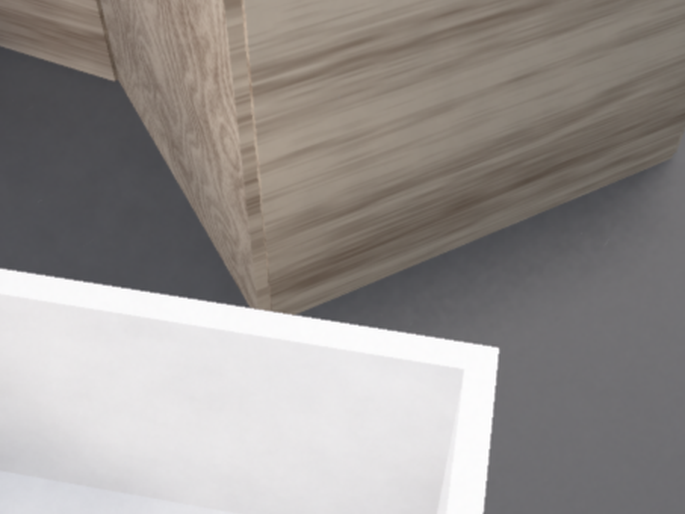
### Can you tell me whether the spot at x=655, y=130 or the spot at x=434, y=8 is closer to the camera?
The spot at x=434, y=8

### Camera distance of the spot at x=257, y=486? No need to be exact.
17in

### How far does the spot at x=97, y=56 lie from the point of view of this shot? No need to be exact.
27in

